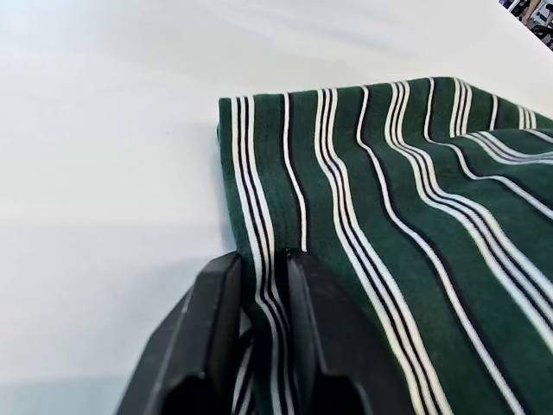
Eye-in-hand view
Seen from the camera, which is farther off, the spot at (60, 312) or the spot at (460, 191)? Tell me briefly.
The spot at (460, 191), I'd say.

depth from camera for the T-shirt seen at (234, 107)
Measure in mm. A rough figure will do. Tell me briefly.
117mm or so.

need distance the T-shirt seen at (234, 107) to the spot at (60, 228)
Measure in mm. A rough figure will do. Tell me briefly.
Approximately 83mm.

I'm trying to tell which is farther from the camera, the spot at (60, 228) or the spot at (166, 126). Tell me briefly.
The spot at (166, 126) is the more distant one.

